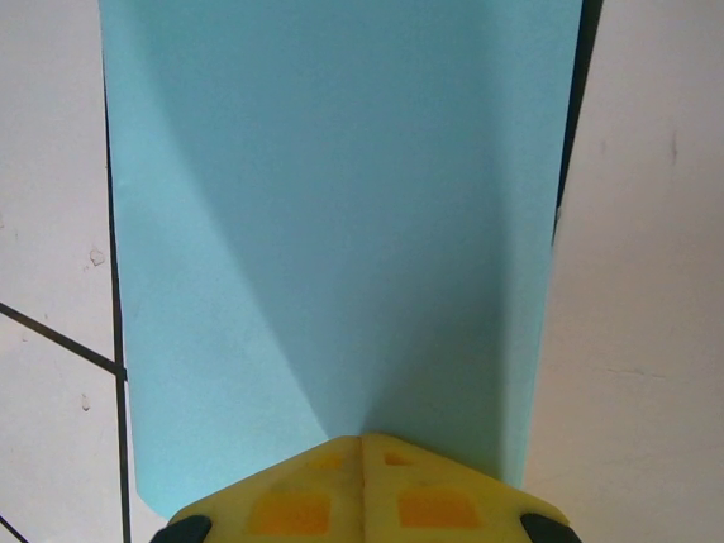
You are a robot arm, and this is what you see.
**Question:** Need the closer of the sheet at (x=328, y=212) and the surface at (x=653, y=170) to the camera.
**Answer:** surface at (x=653, y=170)

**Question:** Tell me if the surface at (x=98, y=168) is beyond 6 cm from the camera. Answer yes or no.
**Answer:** yes

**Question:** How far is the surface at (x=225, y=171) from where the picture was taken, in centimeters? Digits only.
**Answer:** 10.0

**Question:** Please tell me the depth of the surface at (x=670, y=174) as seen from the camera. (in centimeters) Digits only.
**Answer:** 6.1

